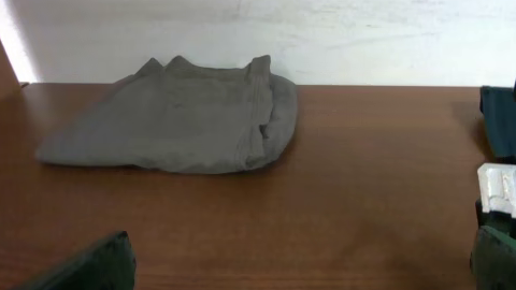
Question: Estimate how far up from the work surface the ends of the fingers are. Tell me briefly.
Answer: I'd estimate 17.3 centimeters.

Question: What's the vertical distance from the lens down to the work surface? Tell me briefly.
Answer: It's 24.9 centimeters up.

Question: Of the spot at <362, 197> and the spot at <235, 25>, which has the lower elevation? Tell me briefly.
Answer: It's the spot at <362, 197>.

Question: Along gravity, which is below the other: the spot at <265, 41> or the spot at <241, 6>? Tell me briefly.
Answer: The spot at <265, 41> is lower.

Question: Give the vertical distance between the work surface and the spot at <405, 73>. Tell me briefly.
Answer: It's 2.1 centimeters up.

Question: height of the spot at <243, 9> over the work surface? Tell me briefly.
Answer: It's 13.1 centimeters up.

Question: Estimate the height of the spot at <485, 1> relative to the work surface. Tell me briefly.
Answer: It's 14.6 centimeters up.

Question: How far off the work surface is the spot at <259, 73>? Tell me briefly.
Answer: Its height is 4.7 centimeters.

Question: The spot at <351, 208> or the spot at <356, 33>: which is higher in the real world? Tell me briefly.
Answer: It's the spot at <356, 33>.

